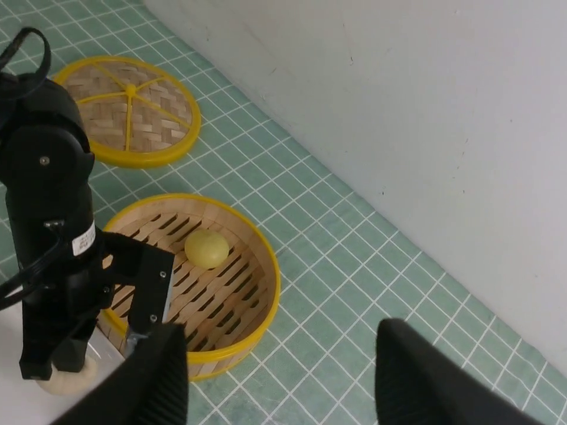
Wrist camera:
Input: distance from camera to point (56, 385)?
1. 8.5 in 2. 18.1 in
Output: 2. 18.1 in
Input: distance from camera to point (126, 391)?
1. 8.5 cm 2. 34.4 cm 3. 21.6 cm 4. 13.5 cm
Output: 1. 8.5 cm
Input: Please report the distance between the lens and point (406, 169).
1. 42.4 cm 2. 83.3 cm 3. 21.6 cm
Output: 2. 83.3 cm
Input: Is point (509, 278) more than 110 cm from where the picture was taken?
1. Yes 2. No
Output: 2. No
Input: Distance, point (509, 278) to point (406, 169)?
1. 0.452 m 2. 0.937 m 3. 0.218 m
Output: 3. 0.218 m
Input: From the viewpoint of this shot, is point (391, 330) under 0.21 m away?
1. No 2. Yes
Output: 2. Yes
